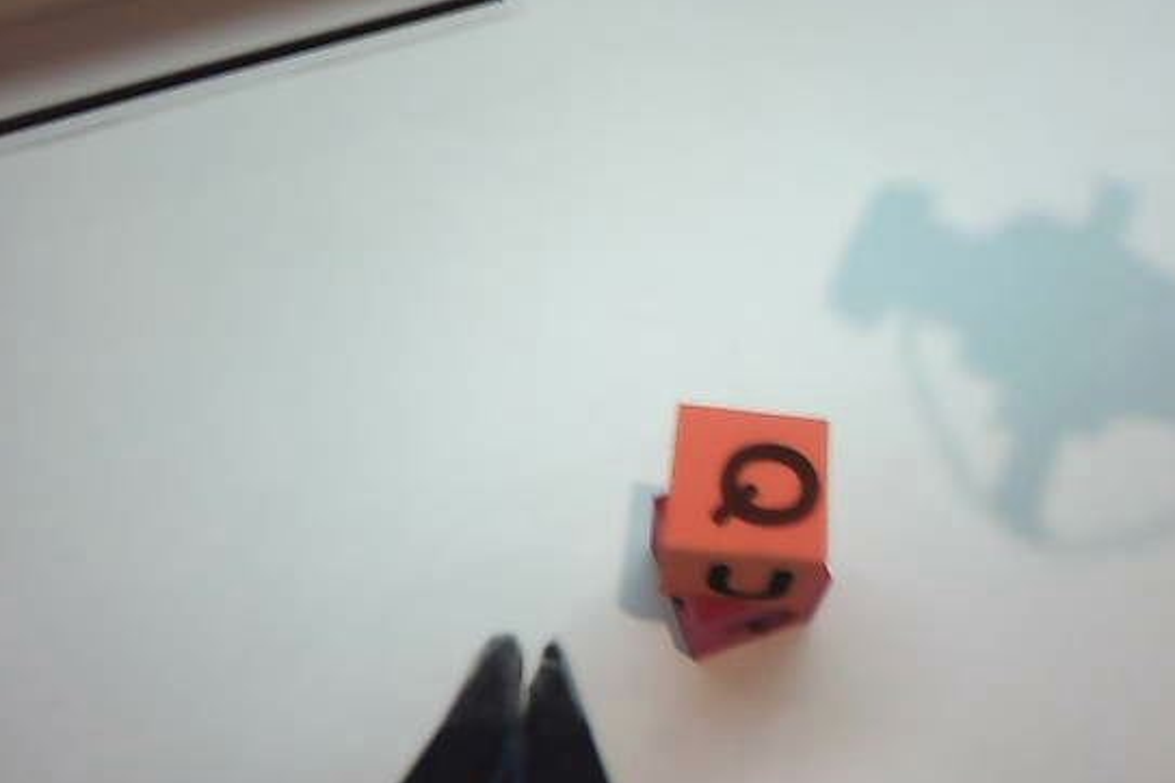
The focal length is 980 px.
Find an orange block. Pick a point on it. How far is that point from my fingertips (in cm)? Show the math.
Where the fingertips would meet: pixel (528, 681), depth: about 9.5 cm
Orange block: pixel (743, 535), depth: about 31.4 cm
Forward = object depth - fingertip depth = 31.4 - 9.5 = 21.9 cm
Right of the fingertips: about 4.7 cm
Down from the fingertips: about 4.1 cm
Distance = sqrt(forward^2 + right^2 + down^2) = sqrt(21.9^2 + 4.7^2 + 4.1^2) = 22.8 cm
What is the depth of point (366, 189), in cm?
53.5
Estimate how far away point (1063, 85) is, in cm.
57.1
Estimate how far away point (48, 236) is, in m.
0.519
